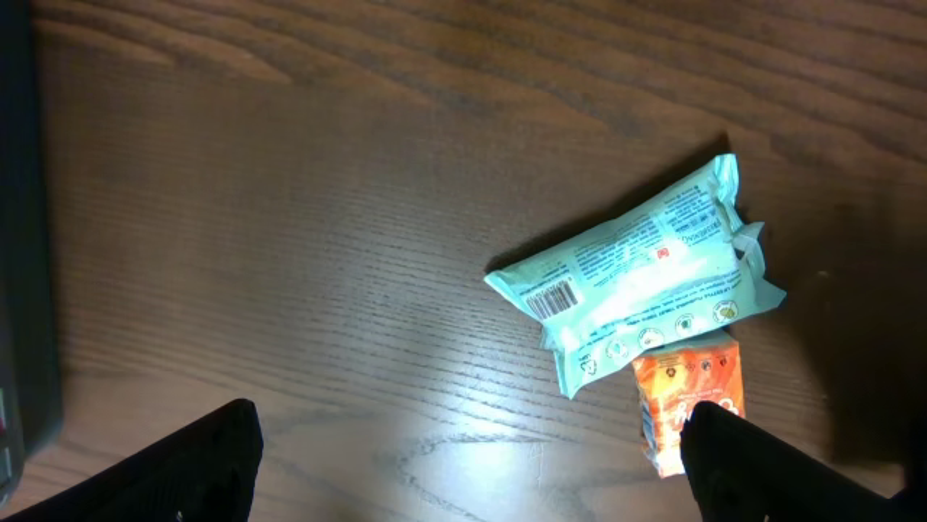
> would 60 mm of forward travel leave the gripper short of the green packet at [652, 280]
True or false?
true
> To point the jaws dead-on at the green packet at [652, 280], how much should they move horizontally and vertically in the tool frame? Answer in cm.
right: 9.1 cm / down: 3.7 cm
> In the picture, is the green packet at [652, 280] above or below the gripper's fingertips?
above
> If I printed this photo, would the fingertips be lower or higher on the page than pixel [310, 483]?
higher
